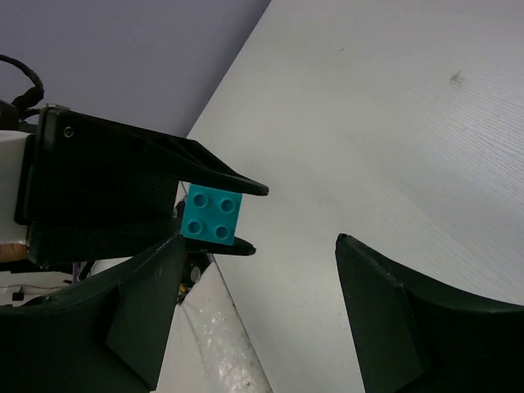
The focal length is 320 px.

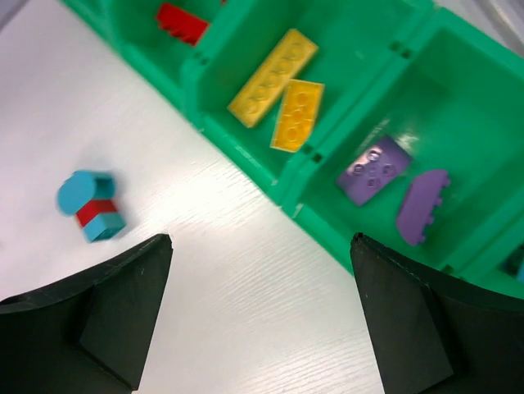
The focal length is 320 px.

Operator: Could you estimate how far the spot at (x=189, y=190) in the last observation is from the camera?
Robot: 34.9 centimetres
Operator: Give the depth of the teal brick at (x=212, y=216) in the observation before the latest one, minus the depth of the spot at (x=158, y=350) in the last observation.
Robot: -17.3 centimetres
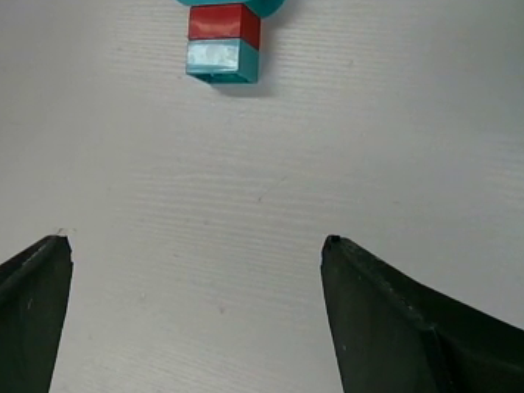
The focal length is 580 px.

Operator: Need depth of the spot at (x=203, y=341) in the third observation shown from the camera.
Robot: 34.5 centimetres
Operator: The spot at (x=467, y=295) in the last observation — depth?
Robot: 30.1 centimetres
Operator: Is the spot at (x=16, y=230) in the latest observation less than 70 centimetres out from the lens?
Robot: yes
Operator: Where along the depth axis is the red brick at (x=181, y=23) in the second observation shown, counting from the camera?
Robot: 31.2 centimetres
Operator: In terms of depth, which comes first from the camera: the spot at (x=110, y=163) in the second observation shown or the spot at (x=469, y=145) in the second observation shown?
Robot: the spot at (x=469, y=145) in the second observation shown
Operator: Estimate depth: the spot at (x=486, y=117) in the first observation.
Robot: 32.9 centimetres
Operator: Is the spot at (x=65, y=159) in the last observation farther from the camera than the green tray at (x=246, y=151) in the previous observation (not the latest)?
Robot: yes
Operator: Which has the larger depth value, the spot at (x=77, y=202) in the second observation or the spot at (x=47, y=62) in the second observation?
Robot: the spot at (x=47, y=62) in the second observation
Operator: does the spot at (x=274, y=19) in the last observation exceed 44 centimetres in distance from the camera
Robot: no
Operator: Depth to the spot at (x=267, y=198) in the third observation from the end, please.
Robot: 53.5 centimetres
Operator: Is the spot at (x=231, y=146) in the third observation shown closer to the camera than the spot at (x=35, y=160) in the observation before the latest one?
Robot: yes
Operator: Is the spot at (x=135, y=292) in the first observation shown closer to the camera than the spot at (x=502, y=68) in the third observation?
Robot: yes
